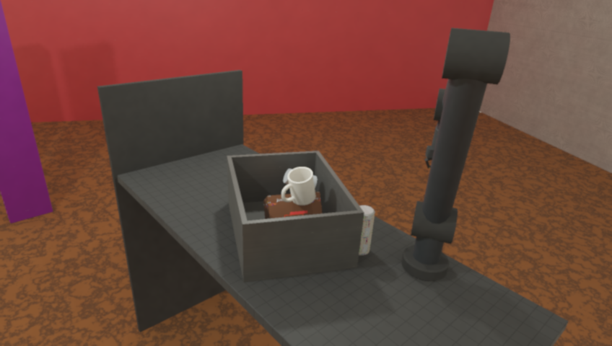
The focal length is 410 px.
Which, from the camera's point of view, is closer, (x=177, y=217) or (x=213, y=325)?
(x=177, y=217)

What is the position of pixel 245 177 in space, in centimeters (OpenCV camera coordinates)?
(-19.4, 1.5, 132.4)

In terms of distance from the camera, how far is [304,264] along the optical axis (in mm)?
1041

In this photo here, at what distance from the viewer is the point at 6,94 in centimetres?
229.4

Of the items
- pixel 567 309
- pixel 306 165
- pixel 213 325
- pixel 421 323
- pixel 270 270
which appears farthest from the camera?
pixel 567 309

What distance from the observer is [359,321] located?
3.019ft

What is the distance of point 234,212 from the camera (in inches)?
44.49

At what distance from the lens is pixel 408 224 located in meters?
2.770

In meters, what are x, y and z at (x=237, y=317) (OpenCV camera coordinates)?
(-0.322, 0.684, 1.945)

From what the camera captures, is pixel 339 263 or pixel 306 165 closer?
pixel 339 263

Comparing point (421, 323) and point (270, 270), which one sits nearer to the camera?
point (421, 323)

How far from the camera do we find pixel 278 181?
4.466ft

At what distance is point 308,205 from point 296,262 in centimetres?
21.7

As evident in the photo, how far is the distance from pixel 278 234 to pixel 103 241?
1.850 meters

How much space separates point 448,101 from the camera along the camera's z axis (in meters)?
0.807

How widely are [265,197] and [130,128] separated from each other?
560mm

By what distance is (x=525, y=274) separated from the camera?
7.712 feet

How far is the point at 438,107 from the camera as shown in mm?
1147

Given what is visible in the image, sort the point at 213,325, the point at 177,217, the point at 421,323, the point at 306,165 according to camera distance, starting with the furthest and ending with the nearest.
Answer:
1. the point at 213,325
2. the point at 306,165
3. the point at 177,217
4. the point at 421,323

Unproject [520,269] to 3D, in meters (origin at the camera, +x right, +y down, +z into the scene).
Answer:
(1.244, 0.562, 2.385)

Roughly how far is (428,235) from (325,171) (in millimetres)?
378

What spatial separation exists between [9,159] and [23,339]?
1.152 metres

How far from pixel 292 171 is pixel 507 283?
5.623ft
